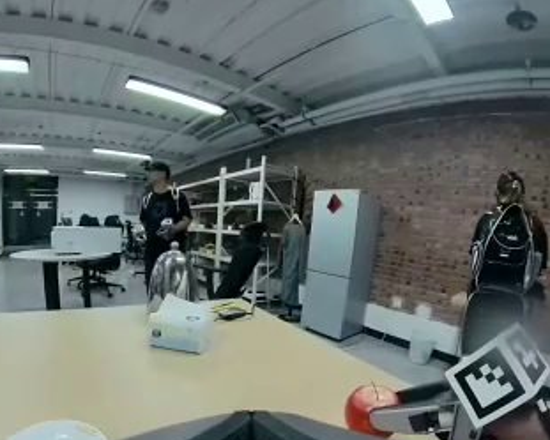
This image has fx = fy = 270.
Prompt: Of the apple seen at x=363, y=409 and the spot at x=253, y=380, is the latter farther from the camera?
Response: yes

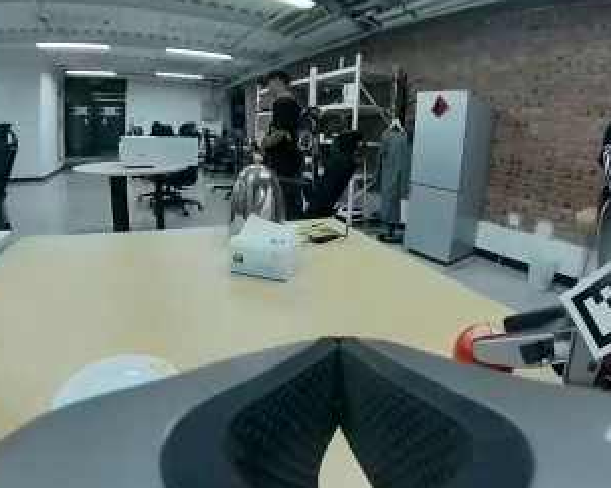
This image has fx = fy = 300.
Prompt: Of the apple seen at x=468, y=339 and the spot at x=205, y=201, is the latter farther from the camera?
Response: yes

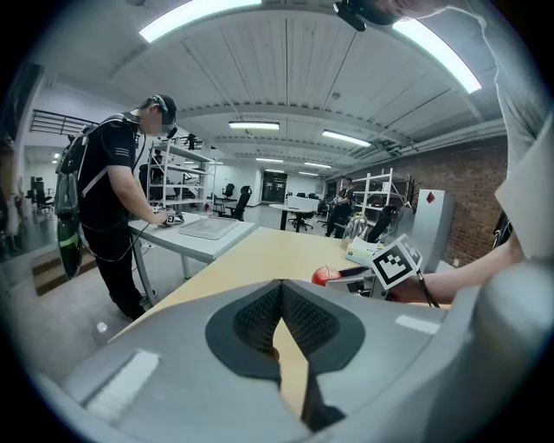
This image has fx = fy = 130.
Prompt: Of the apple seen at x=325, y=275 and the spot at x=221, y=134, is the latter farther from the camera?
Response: yes

